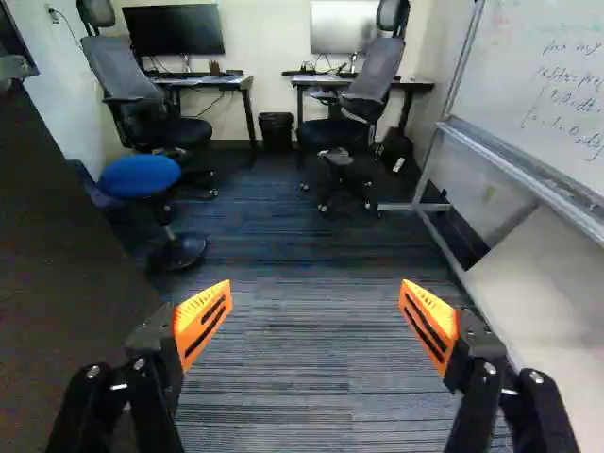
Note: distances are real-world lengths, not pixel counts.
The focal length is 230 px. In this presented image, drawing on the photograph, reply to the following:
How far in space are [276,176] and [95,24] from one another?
150.6cm

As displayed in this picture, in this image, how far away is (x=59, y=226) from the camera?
433mm

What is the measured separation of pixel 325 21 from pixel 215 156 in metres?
1.667

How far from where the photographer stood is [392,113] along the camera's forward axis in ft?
8.158

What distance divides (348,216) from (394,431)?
4.094ft

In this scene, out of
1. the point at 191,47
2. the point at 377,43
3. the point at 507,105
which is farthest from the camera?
the point at 191,47

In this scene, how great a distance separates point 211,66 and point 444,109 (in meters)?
2.191

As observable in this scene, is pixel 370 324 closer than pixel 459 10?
Yes

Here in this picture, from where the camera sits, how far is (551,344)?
78.3 cm

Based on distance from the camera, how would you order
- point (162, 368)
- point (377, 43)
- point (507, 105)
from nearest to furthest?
point (162, 368)
point (507, 105)
point (377, 43)

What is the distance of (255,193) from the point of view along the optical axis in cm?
193.6

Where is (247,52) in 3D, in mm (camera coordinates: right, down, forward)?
(-604, -1774, 2151)

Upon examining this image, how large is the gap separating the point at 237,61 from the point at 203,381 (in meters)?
2.669

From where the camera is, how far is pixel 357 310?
1.107m

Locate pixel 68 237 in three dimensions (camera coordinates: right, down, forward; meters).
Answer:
(-0.494, 0.003, 0.449)

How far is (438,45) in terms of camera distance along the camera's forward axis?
6.101 ft

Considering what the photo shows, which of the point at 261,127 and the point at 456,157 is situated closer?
the point at 456,157

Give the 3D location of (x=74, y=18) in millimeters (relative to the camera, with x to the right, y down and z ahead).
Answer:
(-1762, -1625, 1555)

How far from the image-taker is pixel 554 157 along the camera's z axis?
673 mm

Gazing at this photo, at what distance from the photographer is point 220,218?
1670 millimetres

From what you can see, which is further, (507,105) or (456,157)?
(456,157)

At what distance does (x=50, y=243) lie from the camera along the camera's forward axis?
412 mm

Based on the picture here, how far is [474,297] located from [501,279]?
5.60 inches
